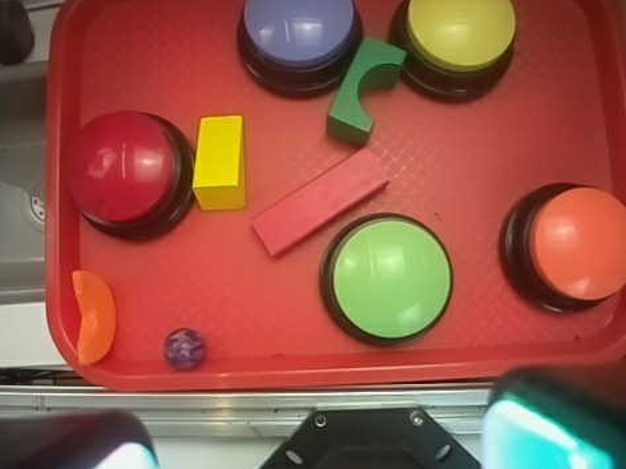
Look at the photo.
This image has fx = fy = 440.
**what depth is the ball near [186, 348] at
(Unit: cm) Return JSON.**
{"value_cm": 27.6}

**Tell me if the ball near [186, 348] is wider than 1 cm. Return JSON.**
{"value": true}

